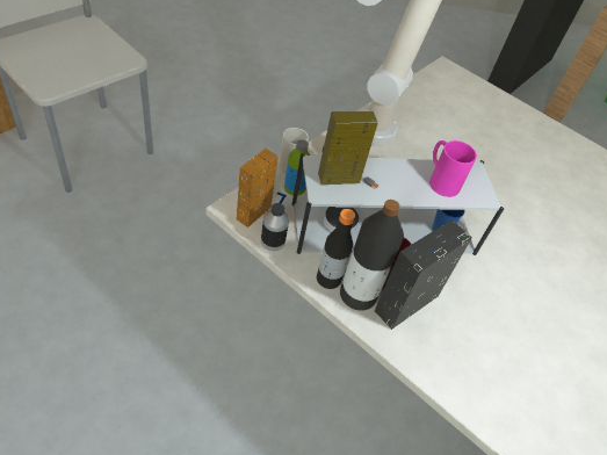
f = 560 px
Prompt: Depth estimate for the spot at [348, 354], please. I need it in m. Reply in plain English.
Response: The distance from the camera to the spot at [348, 354] is 1.95 metres.

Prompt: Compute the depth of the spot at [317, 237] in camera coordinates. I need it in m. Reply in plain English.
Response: The spot at [317, 237] has a depth from the camera of 1.39 metres.

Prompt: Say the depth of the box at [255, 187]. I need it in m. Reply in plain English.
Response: The box at [255, 187] lies at roughly 1.29 metres from the camera.

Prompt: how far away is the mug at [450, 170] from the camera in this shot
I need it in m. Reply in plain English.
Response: The estimated depth of the mug at [450, 170] from the camera is 1.24 metres.

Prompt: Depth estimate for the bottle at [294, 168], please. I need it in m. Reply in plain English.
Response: The z-distance from the camera to the bottle at [294, 168] is 1.41 metres.

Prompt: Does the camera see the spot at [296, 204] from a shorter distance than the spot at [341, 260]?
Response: nope

